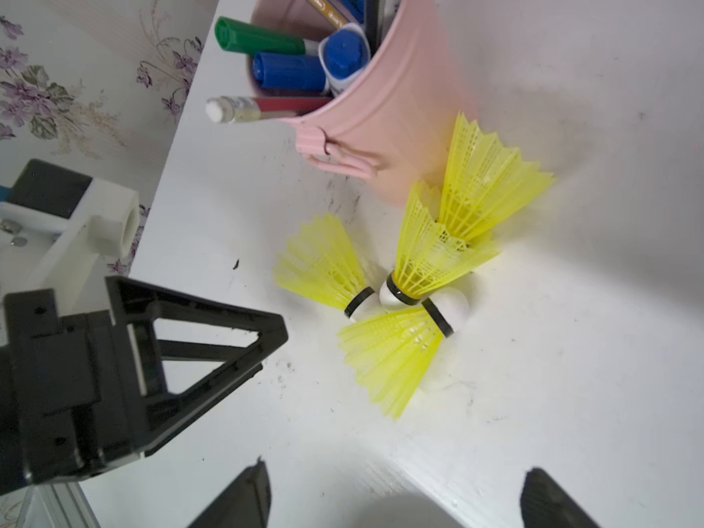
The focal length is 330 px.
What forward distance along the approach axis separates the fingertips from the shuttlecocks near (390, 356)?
0.105m from the fingertips.
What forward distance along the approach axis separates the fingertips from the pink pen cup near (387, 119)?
0.110m from the fingertips.
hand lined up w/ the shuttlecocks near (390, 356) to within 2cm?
no
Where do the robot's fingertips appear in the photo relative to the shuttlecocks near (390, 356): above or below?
The robot's fingertips appear below the shuttlecocks near (390, 356) in the photo.
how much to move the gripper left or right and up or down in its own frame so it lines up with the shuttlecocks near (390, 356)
Move the gripper 0.003m to the right and 0.034m down.
